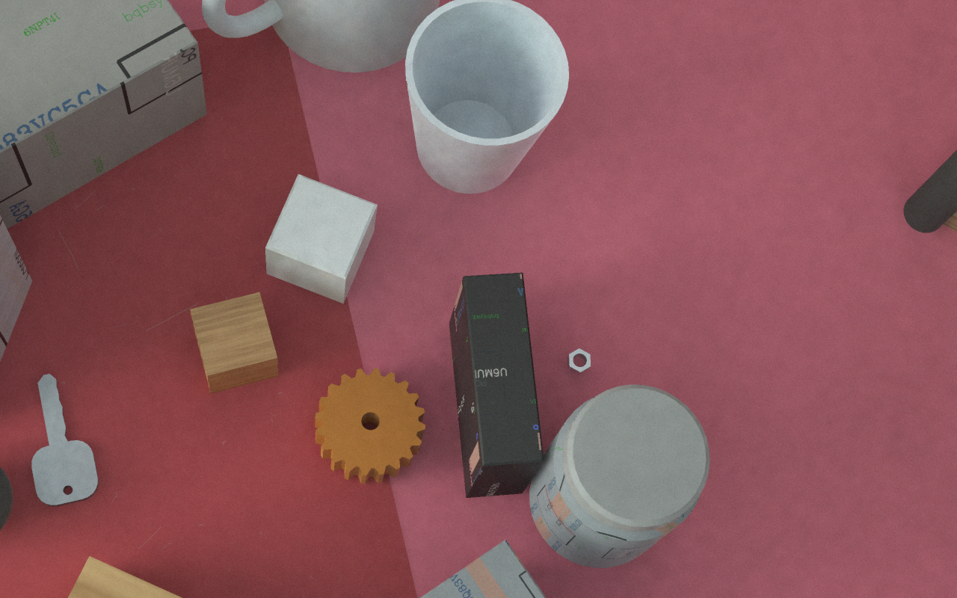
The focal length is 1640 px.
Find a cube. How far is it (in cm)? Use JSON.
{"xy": [235, 342], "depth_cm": 69.2}
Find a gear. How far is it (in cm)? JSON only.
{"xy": [377, 410], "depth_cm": 70.2}
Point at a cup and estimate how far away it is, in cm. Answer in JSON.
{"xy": [482, 90], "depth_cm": 75.8}
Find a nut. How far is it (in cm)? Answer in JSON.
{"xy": [584, 356], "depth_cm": 73.5}
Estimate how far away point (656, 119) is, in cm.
77.8
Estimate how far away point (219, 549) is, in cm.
69.5
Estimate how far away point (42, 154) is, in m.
0.685
